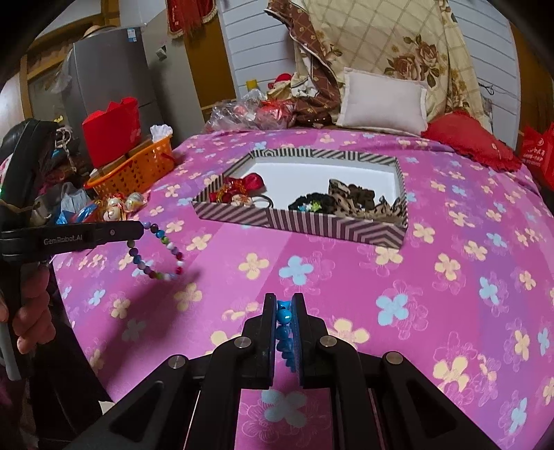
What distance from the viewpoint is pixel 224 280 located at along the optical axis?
9.90 inches

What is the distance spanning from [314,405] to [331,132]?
71.0 cm

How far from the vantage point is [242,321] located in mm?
207

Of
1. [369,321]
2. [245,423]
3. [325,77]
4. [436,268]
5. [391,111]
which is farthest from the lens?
[325,77]

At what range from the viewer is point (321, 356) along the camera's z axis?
68 mm

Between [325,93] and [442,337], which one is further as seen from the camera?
[325,93]

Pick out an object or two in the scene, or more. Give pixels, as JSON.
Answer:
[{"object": "blue braided bracelet", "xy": [285, 329]}]

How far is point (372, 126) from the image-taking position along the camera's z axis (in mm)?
737

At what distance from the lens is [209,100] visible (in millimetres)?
1202

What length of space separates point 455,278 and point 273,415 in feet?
0.800

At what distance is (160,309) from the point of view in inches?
9.05

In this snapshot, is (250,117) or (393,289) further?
(250,117)

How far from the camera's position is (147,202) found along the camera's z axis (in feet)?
1.540

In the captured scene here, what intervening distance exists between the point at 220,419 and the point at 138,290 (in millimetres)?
293

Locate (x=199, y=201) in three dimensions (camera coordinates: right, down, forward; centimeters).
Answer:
(-12.9, -7.2, 32.6)

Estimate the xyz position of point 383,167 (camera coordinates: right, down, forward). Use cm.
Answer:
(21.3, -16.0, 37.6)

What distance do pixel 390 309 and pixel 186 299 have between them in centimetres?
22.9

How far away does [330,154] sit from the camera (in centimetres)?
40.8
